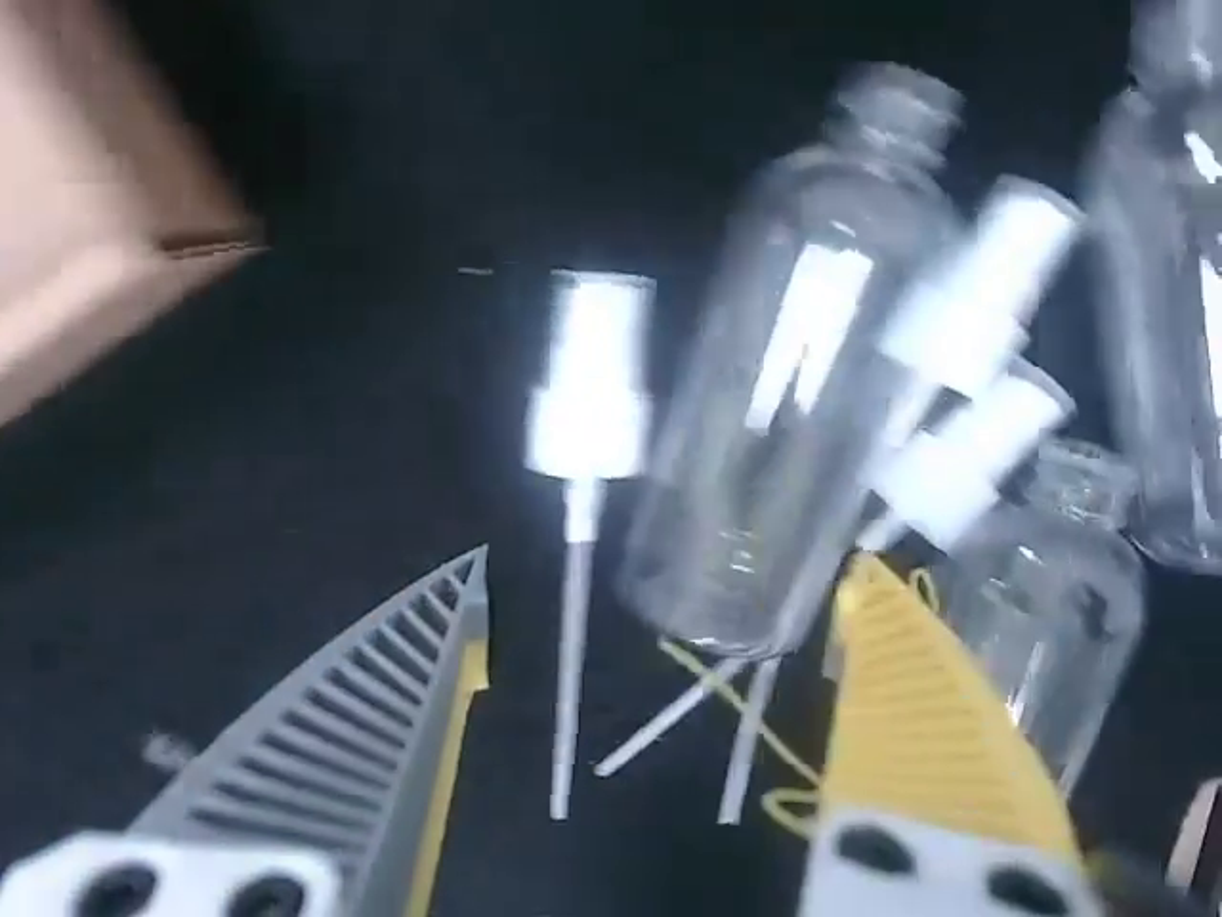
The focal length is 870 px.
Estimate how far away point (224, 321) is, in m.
0.20
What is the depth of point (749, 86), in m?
0.19
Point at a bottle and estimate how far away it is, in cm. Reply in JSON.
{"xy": [1041, 587], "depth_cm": 20.6}
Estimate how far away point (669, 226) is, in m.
0.19
